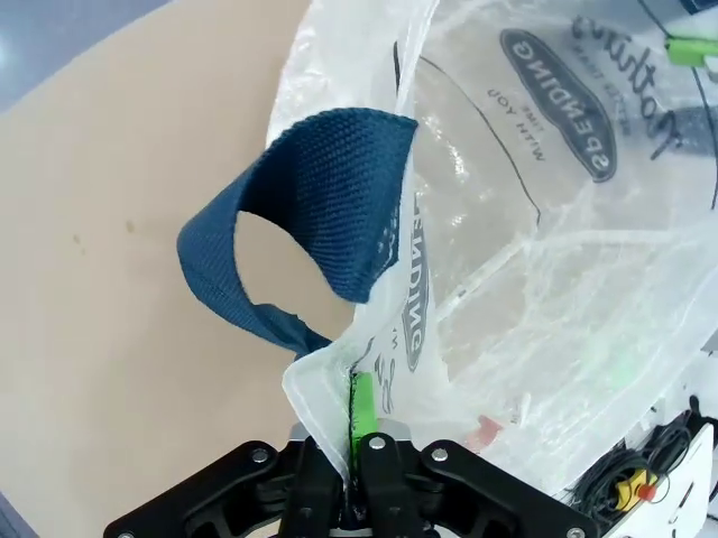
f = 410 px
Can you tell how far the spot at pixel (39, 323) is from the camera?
The depth is 31.1cm.

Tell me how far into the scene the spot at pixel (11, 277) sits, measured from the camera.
It's 29.9cm away.

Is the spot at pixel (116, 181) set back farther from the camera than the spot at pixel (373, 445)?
yes

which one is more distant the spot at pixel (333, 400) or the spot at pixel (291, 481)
The spot at pixel (333, 400) is more distant.

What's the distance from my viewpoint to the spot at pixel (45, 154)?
Roughly 29.6cm from the viewpoint.

